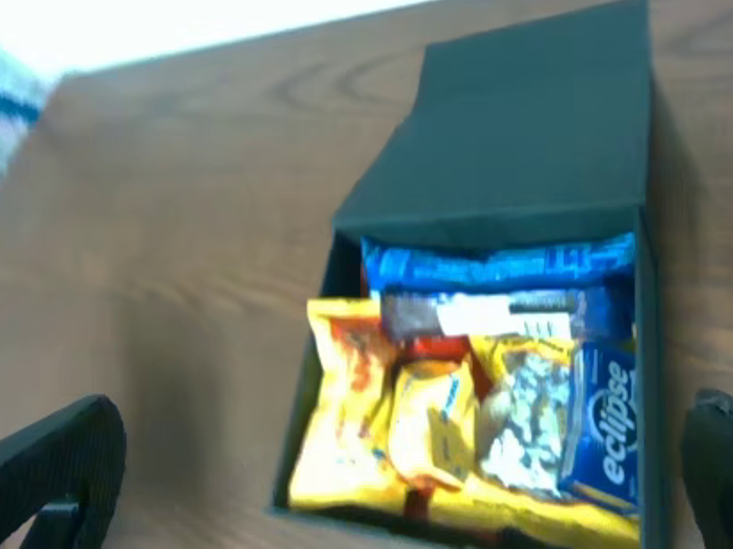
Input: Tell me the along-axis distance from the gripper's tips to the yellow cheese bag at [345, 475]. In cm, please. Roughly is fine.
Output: 16 centimetres.
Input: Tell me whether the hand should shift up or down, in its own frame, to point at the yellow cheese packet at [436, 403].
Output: Down.
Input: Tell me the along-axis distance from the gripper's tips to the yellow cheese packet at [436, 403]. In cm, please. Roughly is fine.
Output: 17 centimetres.
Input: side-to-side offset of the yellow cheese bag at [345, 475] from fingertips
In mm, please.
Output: Left: 30 millimetres.
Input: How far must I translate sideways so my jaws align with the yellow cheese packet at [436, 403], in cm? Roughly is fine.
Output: Right: 2 centimetres.
